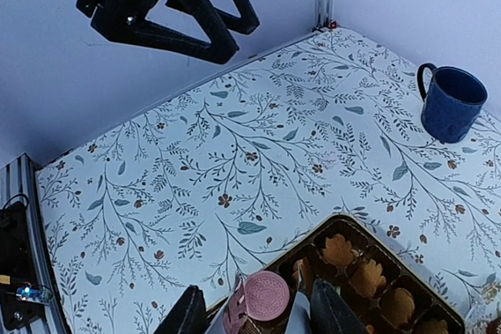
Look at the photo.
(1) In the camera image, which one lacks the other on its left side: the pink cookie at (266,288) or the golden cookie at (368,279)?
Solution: the pink cookie
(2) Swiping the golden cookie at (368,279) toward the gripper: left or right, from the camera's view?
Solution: left
